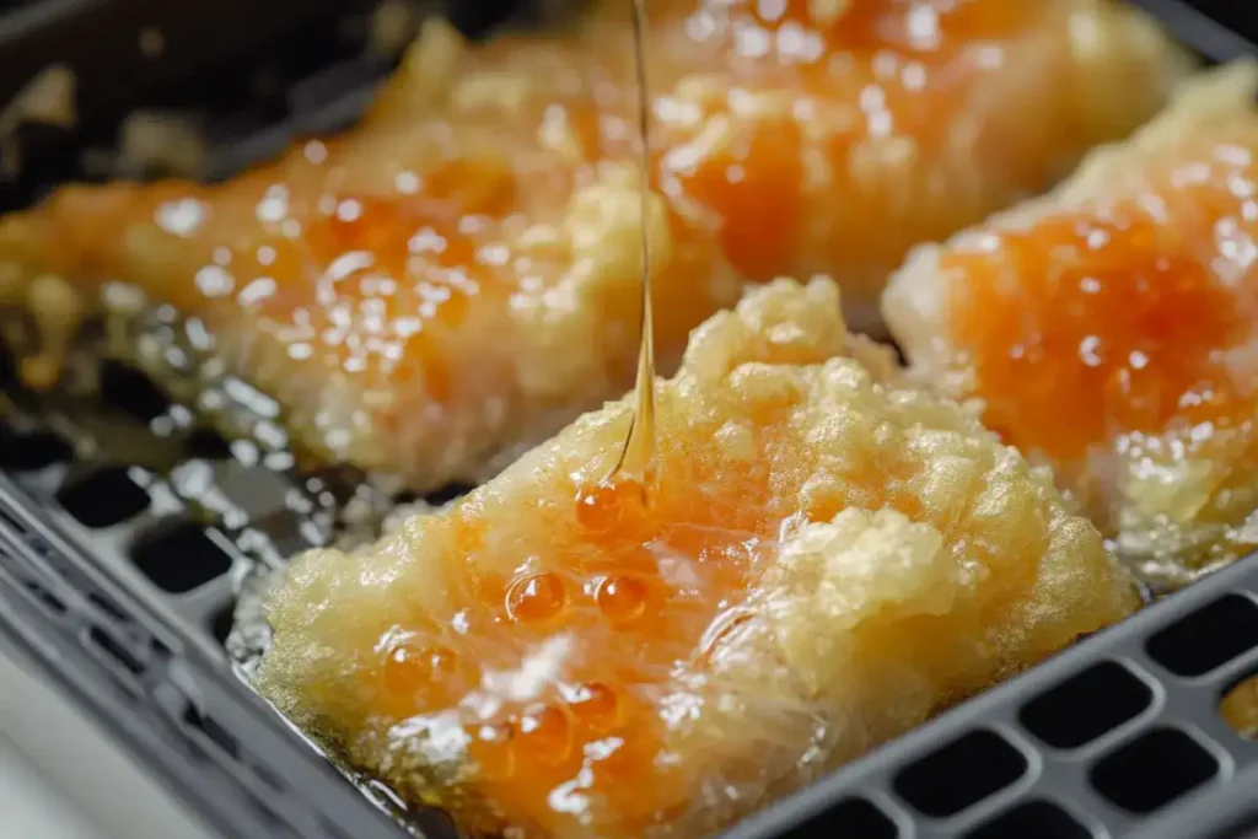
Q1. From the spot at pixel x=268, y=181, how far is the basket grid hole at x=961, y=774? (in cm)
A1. about 12.3 cm

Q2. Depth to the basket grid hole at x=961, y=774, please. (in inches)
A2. about 8.6 in

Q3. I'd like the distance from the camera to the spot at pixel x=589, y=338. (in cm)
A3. about 28.0 cm

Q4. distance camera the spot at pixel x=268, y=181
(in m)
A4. about 0.300 m

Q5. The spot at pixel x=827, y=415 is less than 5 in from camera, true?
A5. no

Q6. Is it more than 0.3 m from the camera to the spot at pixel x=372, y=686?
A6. no

